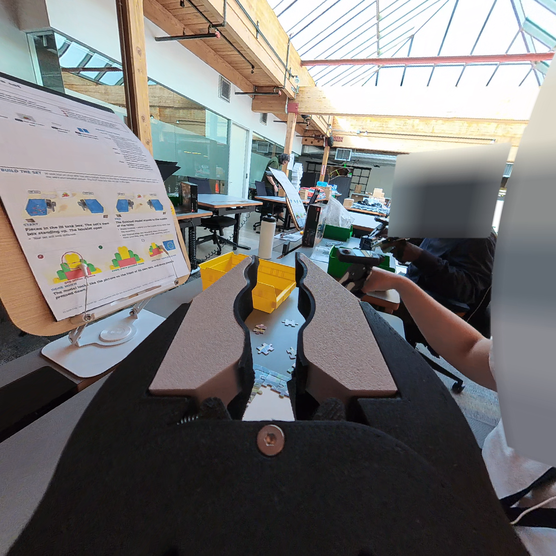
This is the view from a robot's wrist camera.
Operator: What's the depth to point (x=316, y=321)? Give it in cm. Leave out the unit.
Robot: 8.6
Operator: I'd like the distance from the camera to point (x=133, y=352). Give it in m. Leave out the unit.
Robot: 0.075
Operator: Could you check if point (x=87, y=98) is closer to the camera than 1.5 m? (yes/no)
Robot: No
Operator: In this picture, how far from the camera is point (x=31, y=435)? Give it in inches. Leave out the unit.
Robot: 13.5
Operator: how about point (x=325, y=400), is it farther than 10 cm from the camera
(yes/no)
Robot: No
